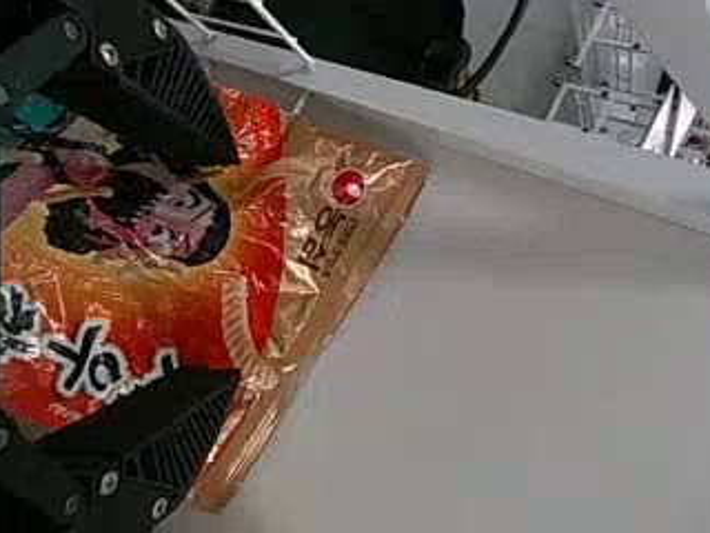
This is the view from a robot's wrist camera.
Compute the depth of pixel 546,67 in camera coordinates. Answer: Roughly 312.4 centimeters
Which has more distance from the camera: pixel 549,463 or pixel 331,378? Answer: Pixel 331,378
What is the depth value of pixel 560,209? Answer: Roughly 16.9 centimeters
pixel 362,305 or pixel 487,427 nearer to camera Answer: Pixel 487,427
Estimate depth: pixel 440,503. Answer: Roughly 17.0 centimeters
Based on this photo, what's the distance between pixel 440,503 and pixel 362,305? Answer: Roughly 8.1 centimeters
